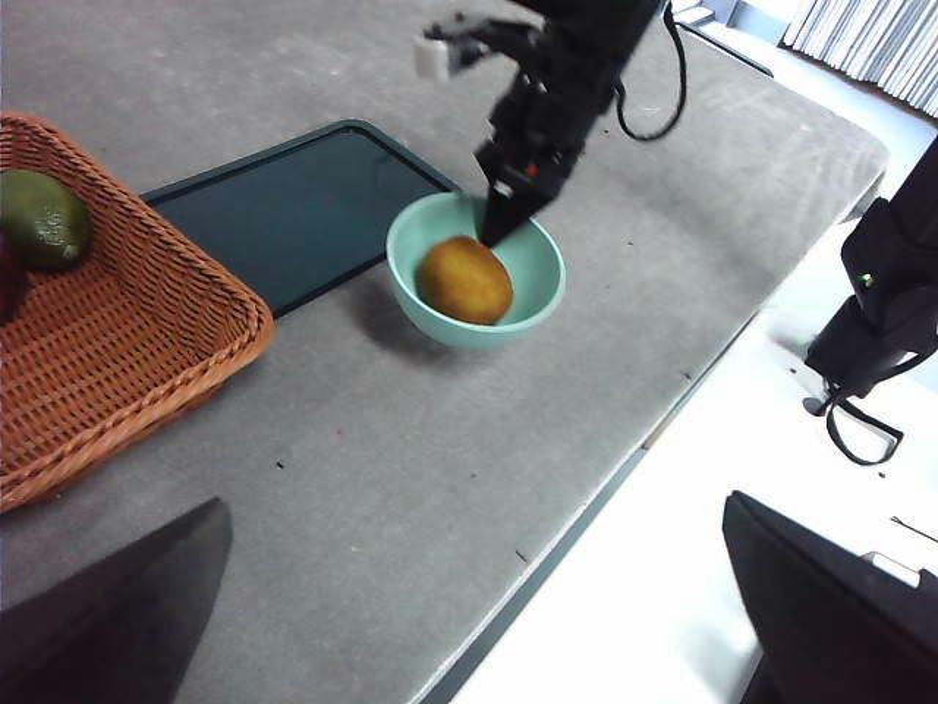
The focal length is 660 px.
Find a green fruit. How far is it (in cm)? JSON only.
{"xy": [47, 220], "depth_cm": 42.8}
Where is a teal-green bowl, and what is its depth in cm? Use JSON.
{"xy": [441, 216], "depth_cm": 48.8}
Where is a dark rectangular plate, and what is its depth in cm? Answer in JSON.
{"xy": [298, 213], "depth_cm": 56.3}
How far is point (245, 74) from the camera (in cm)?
69.1
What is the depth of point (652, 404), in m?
0.507
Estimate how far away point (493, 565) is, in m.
0.397
